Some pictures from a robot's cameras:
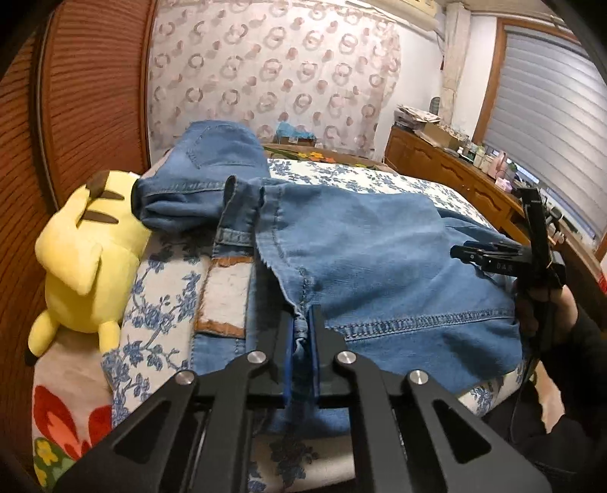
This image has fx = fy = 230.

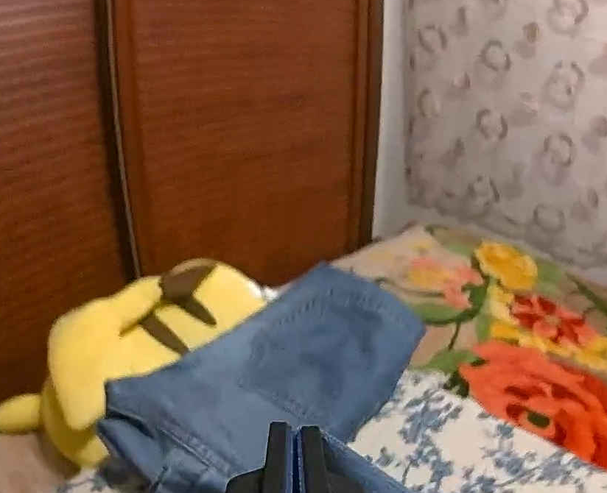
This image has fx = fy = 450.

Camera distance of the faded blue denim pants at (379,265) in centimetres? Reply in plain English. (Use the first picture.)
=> Close to 19 cm.
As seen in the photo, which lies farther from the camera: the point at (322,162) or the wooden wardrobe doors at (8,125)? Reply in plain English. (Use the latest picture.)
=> That would be the point at (322,162).
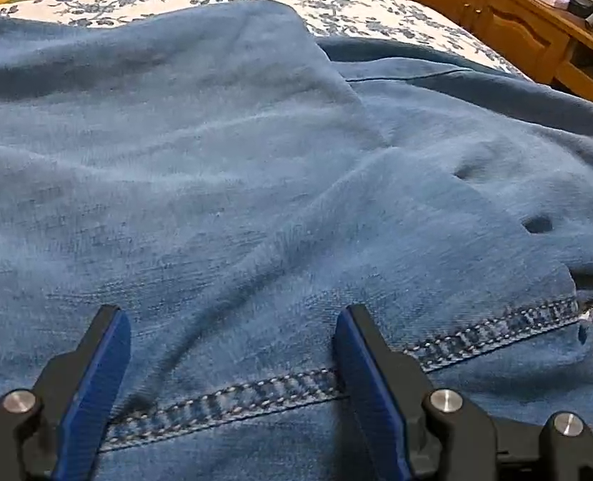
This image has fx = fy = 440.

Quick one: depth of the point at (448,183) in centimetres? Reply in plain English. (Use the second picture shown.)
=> It's roughly 206 cm from the lens.
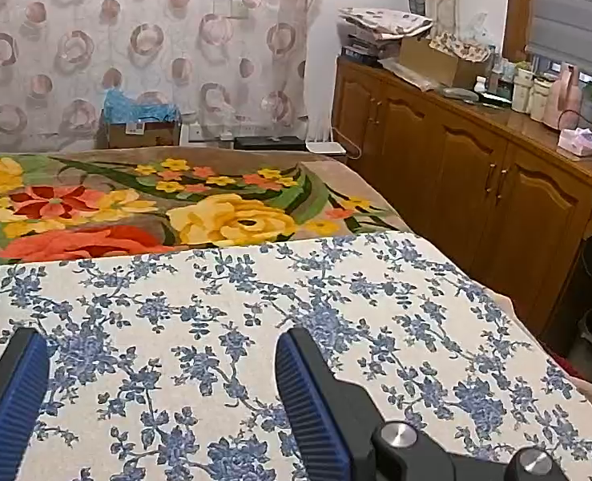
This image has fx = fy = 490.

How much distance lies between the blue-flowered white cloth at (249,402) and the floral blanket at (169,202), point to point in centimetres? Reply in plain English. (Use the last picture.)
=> 91 cm
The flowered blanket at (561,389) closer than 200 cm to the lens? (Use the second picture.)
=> Yes.
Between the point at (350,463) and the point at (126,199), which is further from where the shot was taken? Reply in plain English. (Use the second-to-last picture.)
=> The point at (126,199) is farther.
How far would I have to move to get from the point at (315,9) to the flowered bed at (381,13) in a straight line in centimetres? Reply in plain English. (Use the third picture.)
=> Somewhere around 9 cm.
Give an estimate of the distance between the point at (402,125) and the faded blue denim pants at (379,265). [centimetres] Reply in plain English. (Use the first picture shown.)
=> 230 cm or so.
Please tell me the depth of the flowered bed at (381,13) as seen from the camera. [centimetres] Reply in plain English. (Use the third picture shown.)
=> About 42 cm.
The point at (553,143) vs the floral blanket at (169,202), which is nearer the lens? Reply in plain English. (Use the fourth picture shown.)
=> The floral blanket at (169,202) is in front.
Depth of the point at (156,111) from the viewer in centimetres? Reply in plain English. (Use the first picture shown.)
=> It's roughly 144 cm from the lens.
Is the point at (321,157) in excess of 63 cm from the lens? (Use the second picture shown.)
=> Yes.
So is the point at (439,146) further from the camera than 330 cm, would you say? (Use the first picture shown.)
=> No.
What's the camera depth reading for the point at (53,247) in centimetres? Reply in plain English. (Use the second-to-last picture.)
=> Somewhere near 12 cm.
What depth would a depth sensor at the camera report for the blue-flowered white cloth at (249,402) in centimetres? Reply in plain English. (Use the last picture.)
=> About 38 cm.
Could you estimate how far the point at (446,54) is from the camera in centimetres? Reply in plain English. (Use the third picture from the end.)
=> Approximately 185 cm.
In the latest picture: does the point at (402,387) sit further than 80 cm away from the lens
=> No.
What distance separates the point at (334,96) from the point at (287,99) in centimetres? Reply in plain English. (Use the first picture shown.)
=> Roughly 41 cm.
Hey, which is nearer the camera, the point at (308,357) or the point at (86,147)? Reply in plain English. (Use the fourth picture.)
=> The point at (308,357), it seems.
